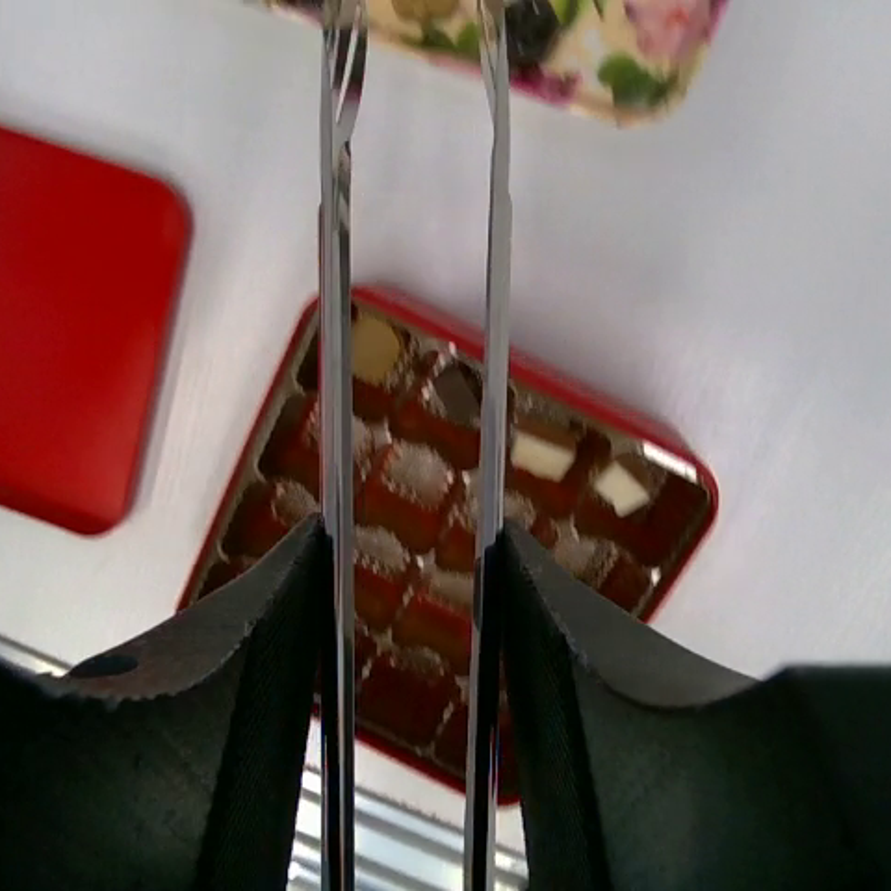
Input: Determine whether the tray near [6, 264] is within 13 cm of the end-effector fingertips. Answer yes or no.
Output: No.
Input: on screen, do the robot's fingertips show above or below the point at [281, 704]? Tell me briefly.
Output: The robot's fingertips appear above the point at [281, 704] in the picture.
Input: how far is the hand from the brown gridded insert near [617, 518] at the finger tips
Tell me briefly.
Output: About 18.5 cm straight-line.
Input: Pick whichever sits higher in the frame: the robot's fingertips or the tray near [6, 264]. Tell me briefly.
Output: In the frame, the tray near [6, 264] appears higher than the robot's fingertips.
